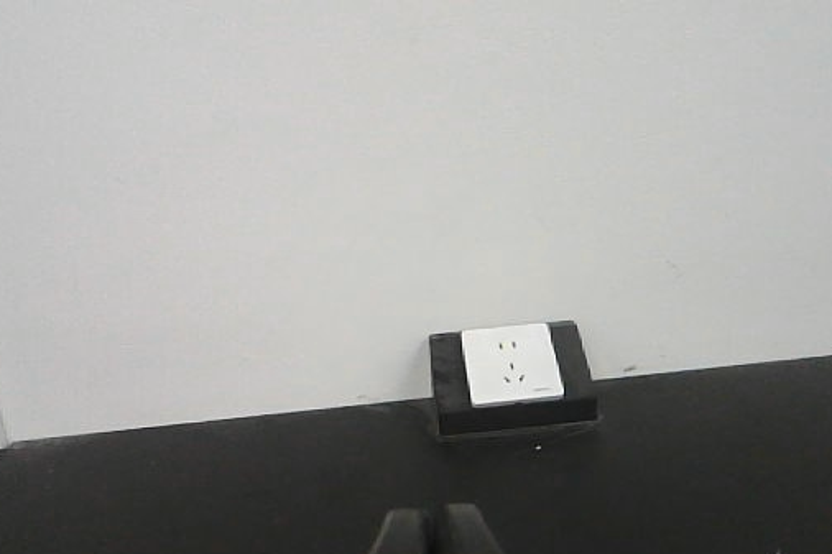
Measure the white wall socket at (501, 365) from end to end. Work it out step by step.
True size ≈ 8.5 cm
Endpoints: (466, 369), (556, 359)
Size in pixels = √((556 - 466)² + (369 - 359)²) = 91 px
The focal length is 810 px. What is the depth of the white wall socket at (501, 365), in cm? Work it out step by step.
Depth = focal length × true size / size in pixels = 810 × 8.5 / 91 = 75.7 cm
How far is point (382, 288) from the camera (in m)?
0.780
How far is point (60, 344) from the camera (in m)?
0.776
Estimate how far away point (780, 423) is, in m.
0.707
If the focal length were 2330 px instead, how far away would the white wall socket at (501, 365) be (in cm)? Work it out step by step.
Depth = focal length × true size / size in pixels = 2330 × 8.5 / 91 = 217.6 cm
